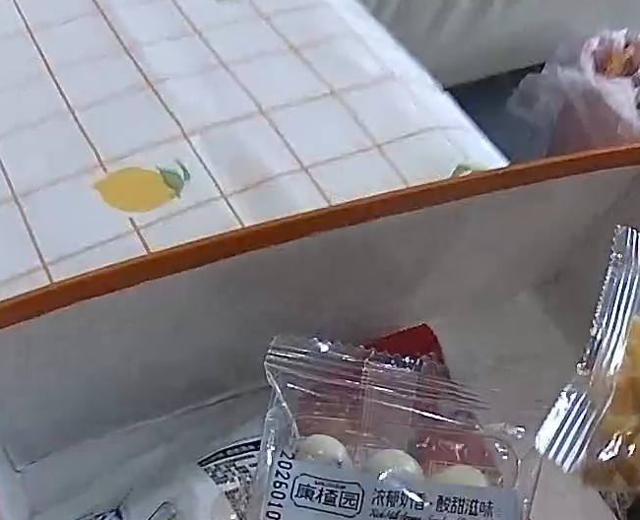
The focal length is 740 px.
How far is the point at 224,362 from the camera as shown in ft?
0.917

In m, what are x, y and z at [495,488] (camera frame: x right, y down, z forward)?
(0.034, 0.044, 0.134)

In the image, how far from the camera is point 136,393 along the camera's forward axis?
0.267m

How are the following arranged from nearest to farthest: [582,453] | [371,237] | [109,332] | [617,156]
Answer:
[582,453]
[109,332]
[371,237]
[617,156]

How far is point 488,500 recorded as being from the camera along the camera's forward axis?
0.434ft

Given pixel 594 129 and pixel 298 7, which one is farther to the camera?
pixel 594 129

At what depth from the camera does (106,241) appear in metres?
0.348

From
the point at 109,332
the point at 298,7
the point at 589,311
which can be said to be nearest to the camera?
the point at 109,332

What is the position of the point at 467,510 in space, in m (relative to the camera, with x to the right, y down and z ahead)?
(0.028, 0.047, 0.132)

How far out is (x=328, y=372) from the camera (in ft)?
0.512

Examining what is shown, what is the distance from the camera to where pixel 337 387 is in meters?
0.154

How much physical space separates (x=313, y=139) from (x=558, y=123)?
1.823 ft

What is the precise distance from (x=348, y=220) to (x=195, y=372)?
8.7cm

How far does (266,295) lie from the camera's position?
0.254 meters

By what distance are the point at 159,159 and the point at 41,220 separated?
0.233ft

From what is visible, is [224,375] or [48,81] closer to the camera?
[224,375]

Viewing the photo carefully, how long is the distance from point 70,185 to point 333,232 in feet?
0.605

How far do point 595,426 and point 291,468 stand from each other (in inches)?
2.92

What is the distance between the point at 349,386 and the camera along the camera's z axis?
0.154 m

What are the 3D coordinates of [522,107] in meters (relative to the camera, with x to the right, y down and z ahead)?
(0.251, -0.198, 0.899)

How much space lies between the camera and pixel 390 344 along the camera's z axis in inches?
12.05

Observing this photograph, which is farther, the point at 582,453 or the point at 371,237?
the point at 371,237

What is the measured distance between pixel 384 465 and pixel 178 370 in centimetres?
14.3
